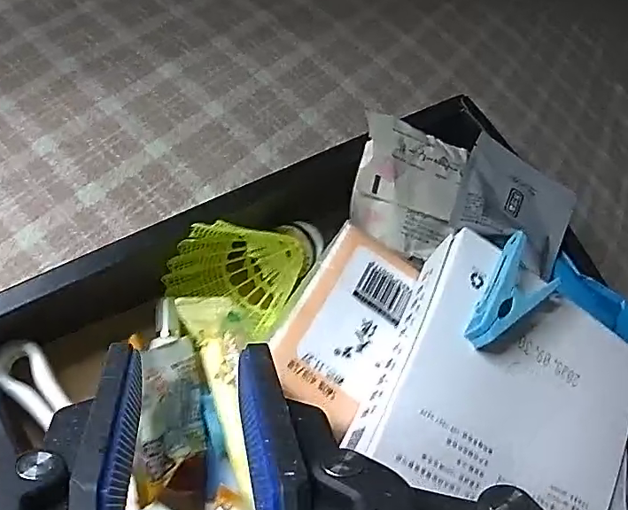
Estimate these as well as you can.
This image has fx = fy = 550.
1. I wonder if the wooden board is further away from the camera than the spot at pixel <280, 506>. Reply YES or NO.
no wooden board in view
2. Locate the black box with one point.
<57, 299>
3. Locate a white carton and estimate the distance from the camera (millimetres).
<501, 413>, 187 millimeters
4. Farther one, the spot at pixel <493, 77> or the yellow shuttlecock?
the spot at pixel <493, 77>
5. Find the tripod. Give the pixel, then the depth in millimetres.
not visible
